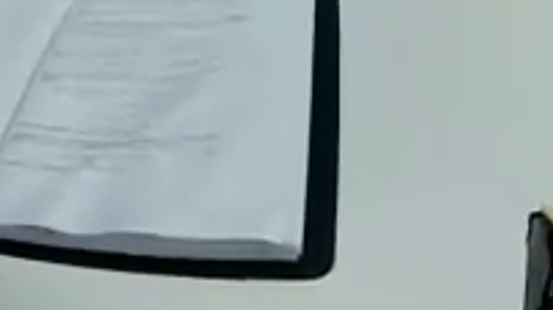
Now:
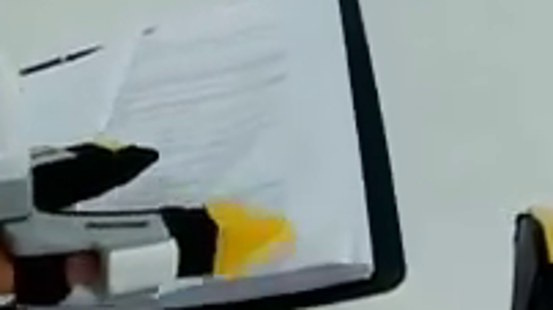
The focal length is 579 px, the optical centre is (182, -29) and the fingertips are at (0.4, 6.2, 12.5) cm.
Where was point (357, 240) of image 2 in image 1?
[288, 216]
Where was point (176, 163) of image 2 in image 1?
[116, 91]
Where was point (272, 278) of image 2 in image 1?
[193, 242]
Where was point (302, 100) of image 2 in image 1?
[260, 46]
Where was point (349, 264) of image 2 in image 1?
[275, 242]
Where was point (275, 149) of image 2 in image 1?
[221, 97]
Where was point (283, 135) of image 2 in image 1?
[233, 83]
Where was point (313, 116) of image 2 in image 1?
[267, 67]
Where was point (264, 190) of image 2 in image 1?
[200, 142]
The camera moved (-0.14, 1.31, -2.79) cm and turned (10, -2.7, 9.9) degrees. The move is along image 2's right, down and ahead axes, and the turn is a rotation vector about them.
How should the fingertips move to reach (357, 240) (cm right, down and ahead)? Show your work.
In image 1: (288, 216)
Lens distortion: too large to triangulate
Depth ≈ 24.9 cm
Right of the camera ≈ 8.4 cm
Down from the camera ≈ 12.9 cm
From the fingertips = (right, down, depth) − fingertips = (8.4, 12.9, 24.9) − (0.4, 6.2, 12.5) = (8.0, 6.7, 12.4) cm
Would closing now pinch that exact spot? no
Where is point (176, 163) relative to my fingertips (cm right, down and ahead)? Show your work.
In image 1: (116, 91)
Lens distortion: too large to triangulate
Depth ≈ 36.2 cm
Right of the camera ≈ -0.4 cm
Down from the camera ≈ 12.4 cm
From the fingertips = (right, down, depth) − fingertips = (-0.4, 12.4, 36.2) − (0.4, 6.2, 12.5) = (-0.8, 6.2, 23.7) cm
Would closing now pinch that exact spot? no
